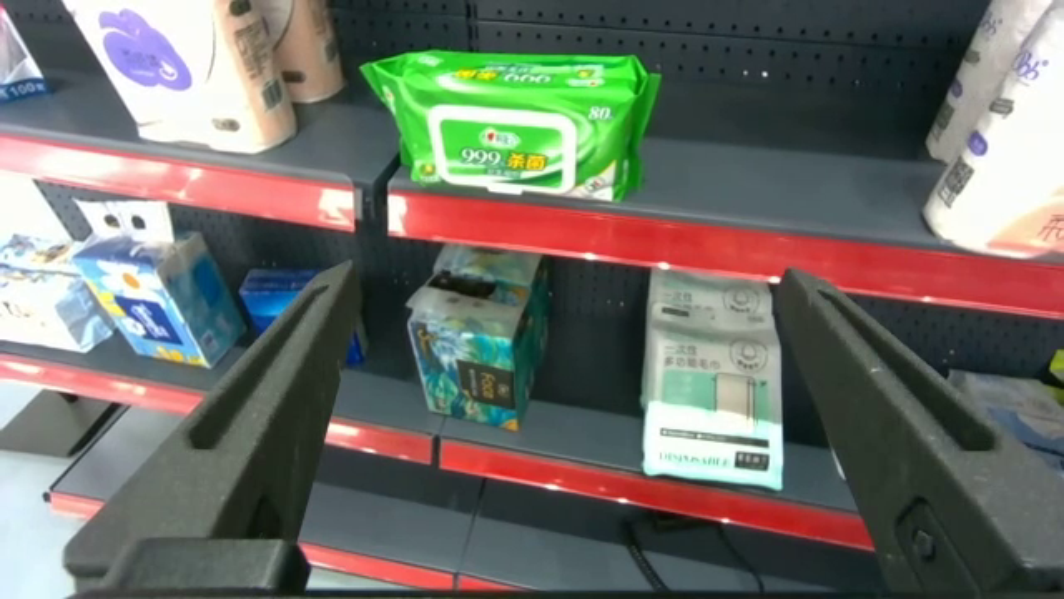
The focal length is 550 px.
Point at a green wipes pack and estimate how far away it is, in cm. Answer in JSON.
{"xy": [506, 123], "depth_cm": 40.1}
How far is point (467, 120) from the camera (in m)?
0.40
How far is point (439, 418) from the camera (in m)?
0.74
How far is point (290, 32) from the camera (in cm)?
53.5
